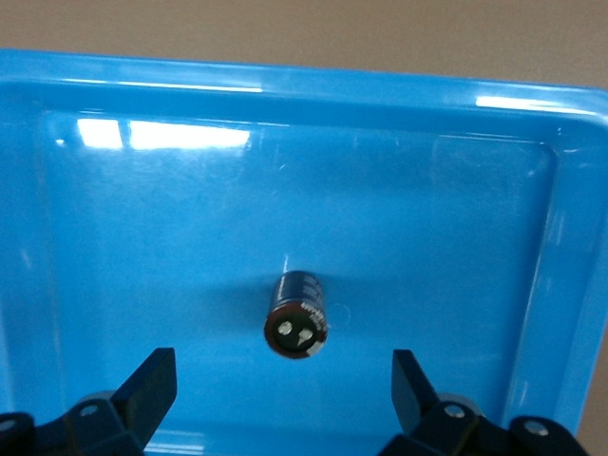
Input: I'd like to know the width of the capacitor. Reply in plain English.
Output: The capacitor measures 2.7 centimetres across.
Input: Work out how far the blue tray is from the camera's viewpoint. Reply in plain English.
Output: The range from the camera to the blue tray is 20.6 centimetres.
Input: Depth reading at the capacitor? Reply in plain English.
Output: Seen from the camera, the capacitor lies at a depth of 17.3 centimetres.
